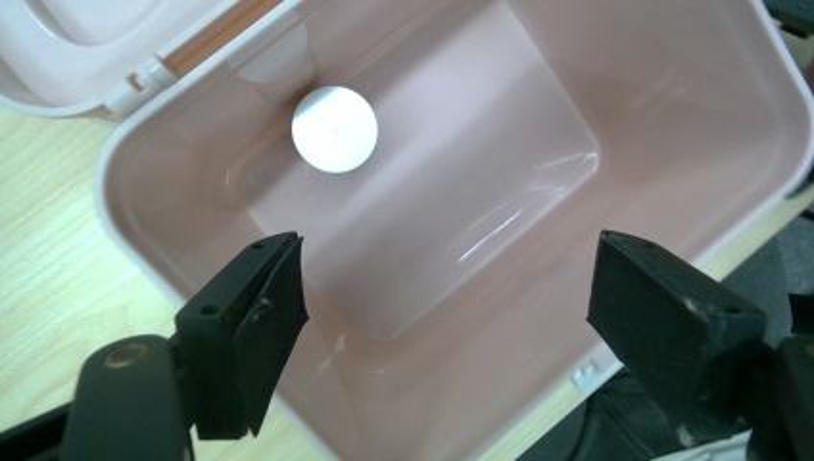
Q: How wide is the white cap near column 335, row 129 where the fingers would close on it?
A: around 1.5 inches
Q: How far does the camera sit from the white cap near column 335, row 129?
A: around 7.7 inches
